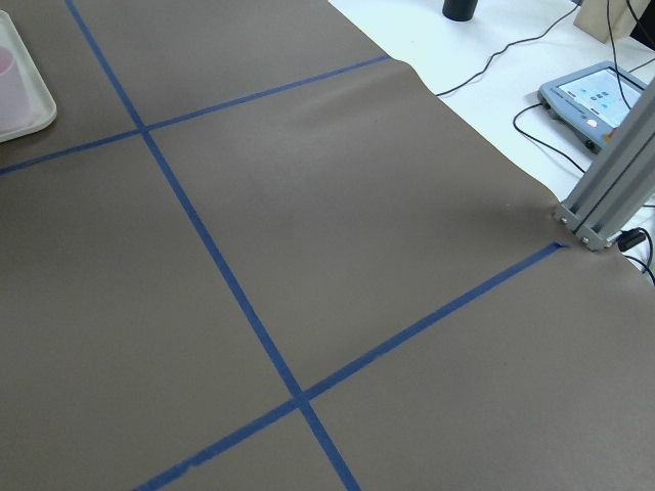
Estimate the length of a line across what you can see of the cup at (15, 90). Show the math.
Actual size ≈ 8.2 cm
Endpoints: (15, 59), (15, 129)
Apparent size = 129 - 59 = 70 px
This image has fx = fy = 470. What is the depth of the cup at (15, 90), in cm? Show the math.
Depth = focal length × actual size / apparent size = 470 × 8.2 / 70 = 55.1 cm
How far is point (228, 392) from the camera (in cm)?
41.4
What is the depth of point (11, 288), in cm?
45.5
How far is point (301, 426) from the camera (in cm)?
40.2
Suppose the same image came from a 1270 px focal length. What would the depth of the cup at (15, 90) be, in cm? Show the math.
Depth = focal length × actual size / apparent size = 1270 × 8.2 / 70 = 148.8 cm
